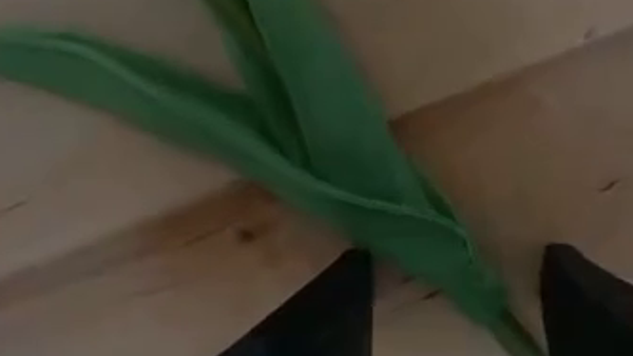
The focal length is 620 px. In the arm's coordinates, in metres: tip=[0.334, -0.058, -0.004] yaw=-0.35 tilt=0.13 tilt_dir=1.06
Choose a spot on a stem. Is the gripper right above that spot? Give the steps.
Stem: at (440, 242)
Spot straight below the gripper: (462, 274)
Gap right in the image ≈ -0.005 m
Gap up in the image ≈ 0.007 m
Image right, in the arm's axes = (cos(yaw), sin(yaw)) = (cos(-0.35), sin(-0.35)) = (0.939, -0.343)
Image up, in the arm's axes = (-sin(yaw), cos(yaw)) = (0.343, 0.939)
Move = gap right × image right + gap up × image up = -0.005 × (0.939, -0.343) + 0.007 × (0.343, 0.939) = (-0.002, 0.008) m
New position = tip + move = (0.334, -0.058) + (-0.002, 0.008) = (0.332, -0.050) m
Length of the move = √((-0.002)² + 0.008²) = 0.008 m
Lined up (within 0.02 m)? 0.008 < 0.02, so yes
